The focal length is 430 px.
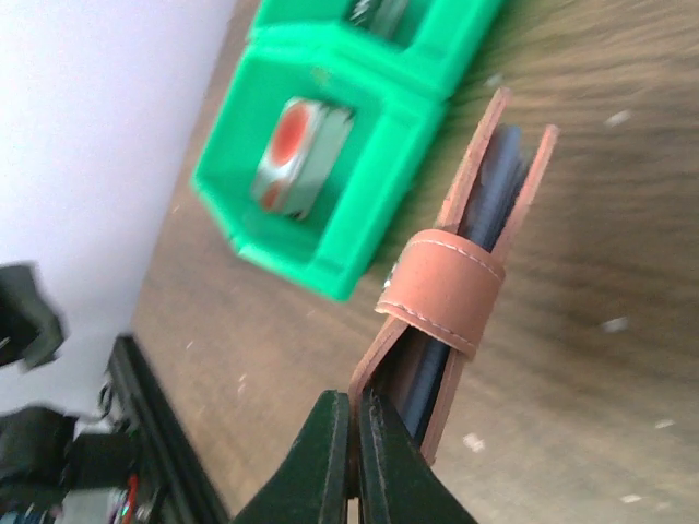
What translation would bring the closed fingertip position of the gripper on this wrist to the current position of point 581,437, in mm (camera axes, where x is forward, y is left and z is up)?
(62, -86, -31)

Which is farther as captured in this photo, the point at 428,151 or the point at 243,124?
the point at 243,124

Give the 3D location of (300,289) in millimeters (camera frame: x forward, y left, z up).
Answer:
(328, 36, -21)

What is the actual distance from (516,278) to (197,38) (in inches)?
29.13

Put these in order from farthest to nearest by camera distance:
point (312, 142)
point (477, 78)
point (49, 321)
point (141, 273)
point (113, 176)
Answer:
point (141, 273), point (113, 176), point (312, 142), point (477, 78), point (49, 321)

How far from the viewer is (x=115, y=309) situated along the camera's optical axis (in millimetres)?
736

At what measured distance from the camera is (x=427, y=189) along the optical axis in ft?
0.82

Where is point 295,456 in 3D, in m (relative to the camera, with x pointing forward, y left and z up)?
(0.064, 0.008, -0.029)

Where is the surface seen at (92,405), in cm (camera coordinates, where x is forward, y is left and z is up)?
(75.0, 45.3, -25.5)

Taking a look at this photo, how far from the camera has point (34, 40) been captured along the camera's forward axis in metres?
0.60

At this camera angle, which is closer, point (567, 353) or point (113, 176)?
point (567, 353)

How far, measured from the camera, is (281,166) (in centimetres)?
32.8

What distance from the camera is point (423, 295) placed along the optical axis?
91mm

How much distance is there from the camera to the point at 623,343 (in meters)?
0.15

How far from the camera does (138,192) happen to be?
0.72 meters

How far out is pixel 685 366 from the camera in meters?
0.14

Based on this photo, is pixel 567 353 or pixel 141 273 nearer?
pixel 567 353

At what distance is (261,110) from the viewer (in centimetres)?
34.3

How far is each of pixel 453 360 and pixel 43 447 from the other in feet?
1.57

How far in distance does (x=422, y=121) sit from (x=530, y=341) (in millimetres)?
119

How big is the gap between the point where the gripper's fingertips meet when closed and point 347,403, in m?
0.01

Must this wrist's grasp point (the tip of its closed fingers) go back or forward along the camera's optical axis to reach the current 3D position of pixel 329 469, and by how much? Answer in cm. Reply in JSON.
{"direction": "back", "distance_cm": 3.3}

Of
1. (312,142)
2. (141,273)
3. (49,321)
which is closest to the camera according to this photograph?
(49,321)

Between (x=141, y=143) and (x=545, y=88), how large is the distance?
677 mm

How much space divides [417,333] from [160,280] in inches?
23.84

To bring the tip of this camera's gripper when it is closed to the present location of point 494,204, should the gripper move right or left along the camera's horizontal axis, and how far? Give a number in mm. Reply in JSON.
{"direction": "right", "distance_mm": 32}

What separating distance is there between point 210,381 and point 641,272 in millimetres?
369
